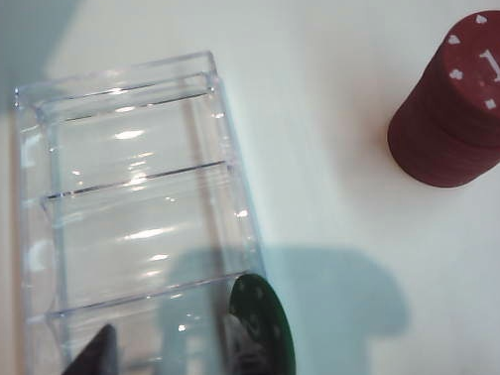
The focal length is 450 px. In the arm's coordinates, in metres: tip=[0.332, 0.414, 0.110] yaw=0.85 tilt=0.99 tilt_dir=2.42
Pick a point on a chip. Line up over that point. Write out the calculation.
Chip: at (262, 327)
Where the gripper would land: (189, 337)
Error right in the picture: about 0.023 m
Error up in the picture: about 0.001 m
Picture right, in the arm's axes = (cos(yaw), sin(yaw)) = (cos(0.85), sin(0.85)) = (0.660, 0.751)
Picture up, in the arm's axes = (-sin(yaw), cos(yaw)) = (-0.751, 0.660)
Move = error right * picture right + error up * picture up = 0.023 * (0.660, 0.751) + 0.001 * (-0.751, 0.660) = (0.014, 0.018) m
New position = tip + move = (0.332, 0.414) + (0.014, 0.018) = (0.346, 0.432) m
Length of the move = sqrt(0.014^2 + 0.018^2) = 0.023 m
Already lined up (within 0.02 m)? 0.023 >= 0.02, so no
